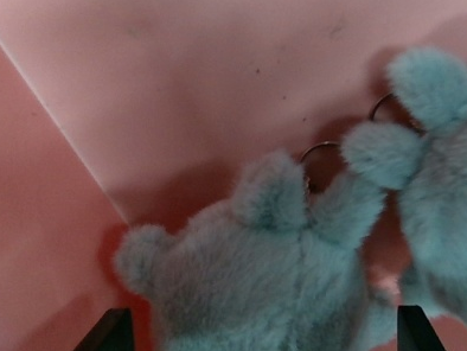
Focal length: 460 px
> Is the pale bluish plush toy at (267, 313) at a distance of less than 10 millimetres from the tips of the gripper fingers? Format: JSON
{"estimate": false}
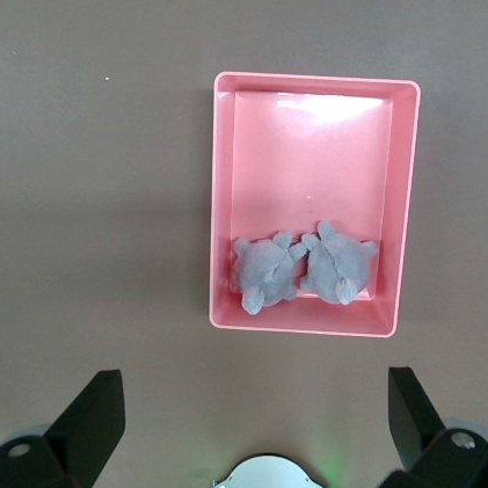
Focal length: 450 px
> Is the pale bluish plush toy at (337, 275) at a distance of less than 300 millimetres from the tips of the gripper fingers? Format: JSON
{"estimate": false}
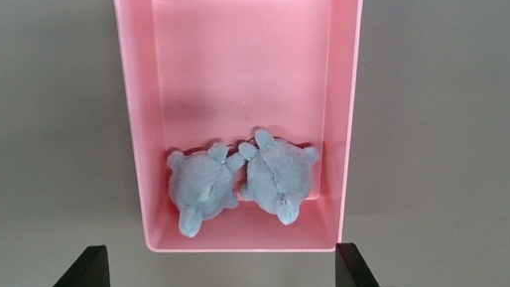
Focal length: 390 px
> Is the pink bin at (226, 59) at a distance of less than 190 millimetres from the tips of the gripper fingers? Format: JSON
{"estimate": false}
